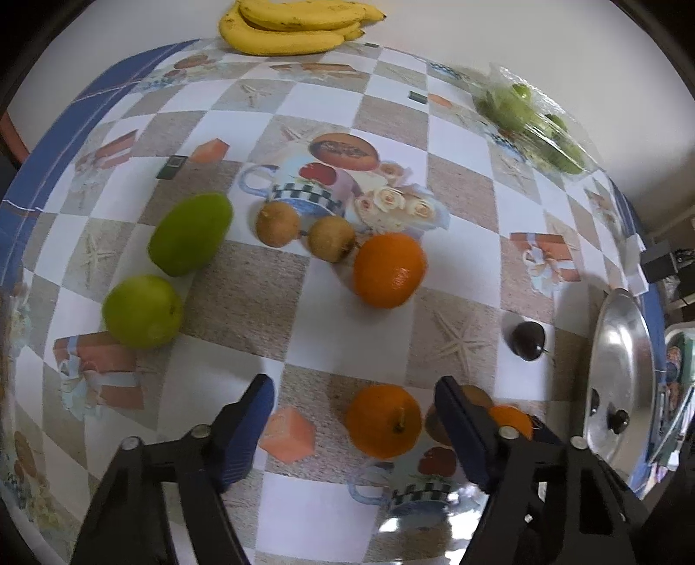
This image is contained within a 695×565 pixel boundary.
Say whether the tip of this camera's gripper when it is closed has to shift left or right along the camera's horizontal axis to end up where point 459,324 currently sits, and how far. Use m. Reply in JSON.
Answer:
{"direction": "right", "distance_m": 0.068}

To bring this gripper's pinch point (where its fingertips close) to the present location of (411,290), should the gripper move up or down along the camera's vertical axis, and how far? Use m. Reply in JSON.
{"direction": "up", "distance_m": 0.042}

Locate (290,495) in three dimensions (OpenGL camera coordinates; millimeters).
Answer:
(-34, -103, -116)

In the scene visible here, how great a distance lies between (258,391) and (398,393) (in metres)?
0.063

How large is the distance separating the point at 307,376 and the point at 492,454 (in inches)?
3.90

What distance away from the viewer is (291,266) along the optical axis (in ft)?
0.488

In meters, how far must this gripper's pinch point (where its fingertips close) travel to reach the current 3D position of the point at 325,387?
0.017

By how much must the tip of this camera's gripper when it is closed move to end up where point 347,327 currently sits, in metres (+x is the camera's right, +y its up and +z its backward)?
(-0.002, 0.023, -0.015)

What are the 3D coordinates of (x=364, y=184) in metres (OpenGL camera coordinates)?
(0.008, 0.083, -0.170)

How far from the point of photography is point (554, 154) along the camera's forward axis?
0.740 ft

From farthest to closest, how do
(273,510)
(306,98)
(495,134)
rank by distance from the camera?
(495,134) → (306,98) → (273,510)

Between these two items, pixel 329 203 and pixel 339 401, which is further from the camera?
pixel 329 203

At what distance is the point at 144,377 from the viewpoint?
0.381 ft

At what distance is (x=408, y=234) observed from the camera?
16.7 cm

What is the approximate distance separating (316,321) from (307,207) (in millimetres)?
73

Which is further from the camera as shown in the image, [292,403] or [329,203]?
[329,203]

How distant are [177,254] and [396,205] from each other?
0.139m

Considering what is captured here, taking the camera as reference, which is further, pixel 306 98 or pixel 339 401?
pixel 306 98

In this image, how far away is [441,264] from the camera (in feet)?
0.545

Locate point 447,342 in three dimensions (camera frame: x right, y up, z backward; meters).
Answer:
(0.058, -0.022, -0.155)

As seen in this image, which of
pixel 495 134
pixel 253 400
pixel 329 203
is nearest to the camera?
pixel 253 400

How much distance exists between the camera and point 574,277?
19.4 cm

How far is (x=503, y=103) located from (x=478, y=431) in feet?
1.092

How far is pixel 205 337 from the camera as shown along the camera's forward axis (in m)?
0.130

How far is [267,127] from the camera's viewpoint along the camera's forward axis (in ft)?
0.557

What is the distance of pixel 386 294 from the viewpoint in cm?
12.7

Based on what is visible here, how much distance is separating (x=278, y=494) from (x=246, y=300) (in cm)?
11.0
